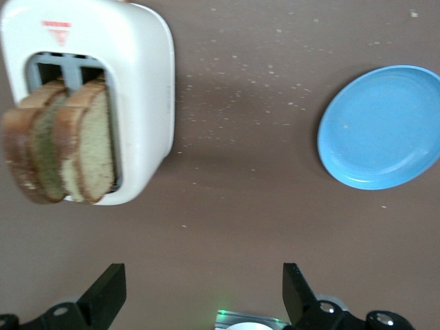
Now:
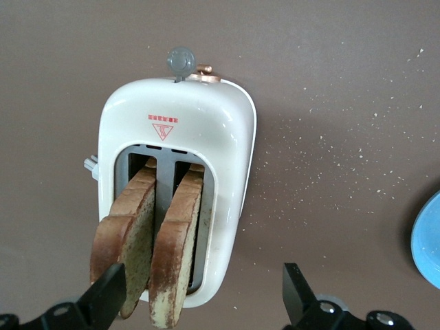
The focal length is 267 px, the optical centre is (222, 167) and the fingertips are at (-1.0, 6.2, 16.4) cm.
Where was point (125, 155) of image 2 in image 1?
[32, 64]
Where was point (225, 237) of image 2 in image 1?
[135, 133]
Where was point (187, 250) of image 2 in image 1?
[94, 138]
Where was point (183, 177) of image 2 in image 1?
[88, 81]
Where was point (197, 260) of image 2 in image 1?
[117, 159]
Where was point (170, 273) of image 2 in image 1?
[68, 143]
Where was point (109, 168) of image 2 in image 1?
[20, 78]
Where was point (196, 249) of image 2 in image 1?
[115, 150]
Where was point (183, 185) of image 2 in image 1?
[86, 86]
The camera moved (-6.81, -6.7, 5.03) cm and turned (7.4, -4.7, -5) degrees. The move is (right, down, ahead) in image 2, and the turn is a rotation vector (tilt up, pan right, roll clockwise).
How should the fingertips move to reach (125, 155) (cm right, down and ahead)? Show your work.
Match in image 1: (32, 64)
Lens distortion: small
Corrected for the turn = (32, 64) rotated by (-7.4, 4.7, 5) degrees = (77, 92)
Parallax in y = 92 - 155 = -63 px
Pixels from centre = 92 - 167 = -75 px
Depth = (focal length * move down - pixels from centre * move ahead) / parallax = (267 * (-6.7) - (-75) * 5.03) / (-63) = (-1788.9 - (-377.25)) / (-63) = -1411.65 / (-63) = 22.4 cm
Right of the camera = (x - centre x) * depth / focal length = (125 - 222) * 22.4 / 267 = -8.1 cm
Down from the camera = (y - centre y) * depth / focal length = (155 - 167) * 22.4 / 267 = -1.0 cm
Offset = (right, down, depth) - fingertips = (-8.1, -1.0, 22.4) - (-1.0, 6.2, 16.4) = (-7.1, -7.2, 6.0) cm
Between the fingers? no
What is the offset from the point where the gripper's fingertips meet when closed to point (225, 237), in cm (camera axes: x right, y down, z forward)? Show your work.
Match in image 1: (135, 133)
Lens distortion: small
Corrected for the turn = (135, 133) rotated by (-7.4, 4.7, 5) degrees = (161, 162)
Parallax in y = 162 - 237 = -75 px
Pixels from centre = 162 - 167 = -5 px
Depth = (focal length * move down - pixels from centre * move ahead) / parallax = (267 * (-6.7) - (-5) * 5.03) / (-75) = (-1788.9 - (-25.15)) / (-75) = -1763.75 / (-75) = 23.5 cm
Right of the camera = (x - centre x) * depth / focal length = (225 - 222) * 23.5 / 267 = 0.3 cm
Down from the camera = (y - centre y) * depth / focal length = (237 - 167) * 23.5 / 267 = 6.2 cm
Offset = (right, down, depth) - fingertips = (0.3, 6.2, 23.5) - (-1.0, 6.2, 16.4) = (1.3, 0.0, 7.1) cm
Between the fingers? no
